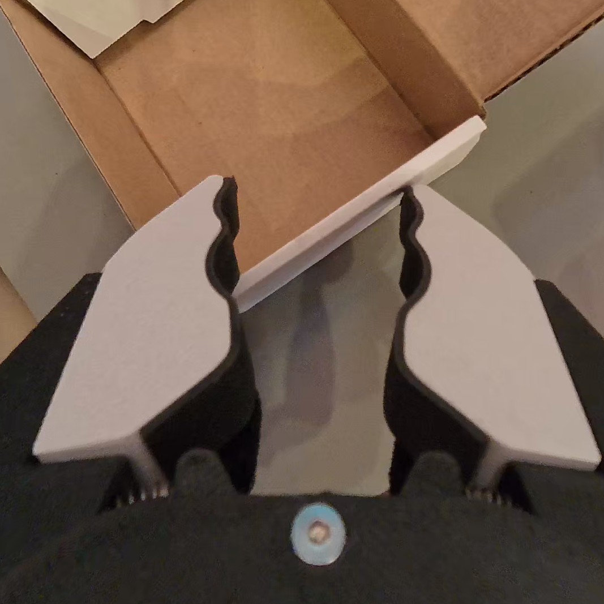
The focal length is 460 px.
(1) I'm trying to tell which is farther from the camera, point (427, 434) or point (351, 439). Reply in plain English.
Solution: Probably point (351, 439).
(2) In three-dimensional space, how far apart are point (568, 147) and point (181, 550) in mm? Reply in plain English.
Solution: Close to 183 mm.
(3) Checking: how far is point (568, 147) from my camera right now in mm? Reply in plain English.
Solution: Estimated at 166 mm.
(4) Roughly how far is point (351, 439) from point (278, 137) in the actual scene in mm? Reply in plain English.
Solution: About 128 mm, straight-line.
(5) Is point (479, 373) less than 200 mm away from where the picture was taken? Answer yes or no.
Solution: Yes.
(6) Guess how far point (278, 137) is from the lens. Report lengths in mm. Reply in plain English.
Solution: Looks like 187 mm.
(7) Depth of point (268, 110) from the viewer in mm? Reply in plain English.
Solution: Estimated at 187 mm.
(8) How far would I have to move to get from point (427, 434) to point (479, 373) in a straight line in mm? Reply in plain English.
Solution: Roughly 12 mm.
